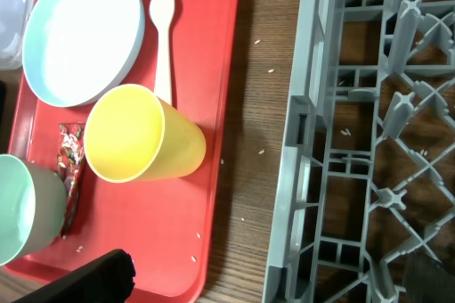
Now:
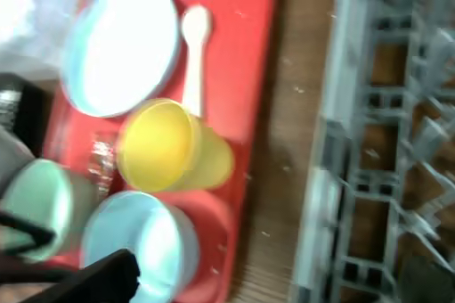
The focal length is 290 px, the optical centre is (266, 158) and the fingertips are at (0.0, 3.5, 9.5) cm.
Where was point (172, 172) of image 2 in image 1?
[142, 161]
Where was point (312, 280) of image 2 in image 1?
[288, 260]
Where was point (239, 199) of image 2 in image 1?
[214, 185]
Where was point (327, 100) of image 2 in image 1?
[294, 76]
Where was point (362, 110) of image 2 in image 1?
[332, 88]
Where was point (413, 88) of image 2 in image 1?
[383, 64]
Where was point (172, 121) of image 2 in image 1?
[140, 107]
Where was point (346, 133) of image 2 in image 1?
[317, 110]
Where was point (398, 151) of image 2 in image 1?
[373, 131]
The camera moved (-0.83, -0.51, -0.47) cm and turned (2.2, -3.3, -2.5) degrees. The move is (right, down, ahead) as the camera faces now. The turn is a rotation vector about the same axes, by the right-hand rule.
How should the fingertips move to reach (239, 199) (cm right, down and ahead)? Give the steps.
In image 1: (214, 185)
Lens distortion: small
Corrected for the turn = (214, 185) rotated by (-2.2, 3.3, 2.5) degrees = (230, 194)
Parallax in x = 230 - 239 = -9 px, too small to triangulate
Depth ≈ 27.7 cm
Right of the camera = (x - centre x) * depth / focal length = (239 - 266) * 27.7 / 290 = -2.6 cm
Down from the camera = (y - centre y) * depth / focal length = (199 - 158) * 27.7 / 290 = 3.9 cm
Offset = (right, down, depth) - fingertips = (-2.6, 3.9, 27.7) - (0.0, 3.5, 9.5) = (-2.6, 0.4, 18.2) cm
If I closed now, would that point be between the fingertips? no
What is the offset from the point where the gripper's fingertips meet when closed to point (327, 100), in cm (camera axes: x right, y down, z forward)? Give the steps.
In image 1: (294, 76)
Lens distortion: small
Corrected for the turn = (294, 76) rotated by (-2.2, 3.3, 2.5) degrees = (314, 89)
Parallax in x = 314 - 327 = -13 px
Pixels from centre = 314 - 266 = 48 px
Depth = (focal length * move right - pixels from centre * move ahead) / parallax = (290 * (-0.83) - 48 * (-0.47)) / (-13) = (-240.7 - (-22.56)) / (-13) = -218.14 / (-13) = 16.8 cm
Right of the camera = (x - centre x) * depth / focal length = (327 - 266) * 16.8 / 290 = 3.5 cm
Down from the camera = (y - centre y) * depth / focal length = (100 - 158) * 16.8 / 290 = -3.4 cm
Offset = (right, down, depth) - fingertips = (3.5, -3.4, 16.8) - (0.0, 3.5, 9.5) = (3.5, -6.9, 7.3) cm
If I closed now, would that point be between the fingertips? no
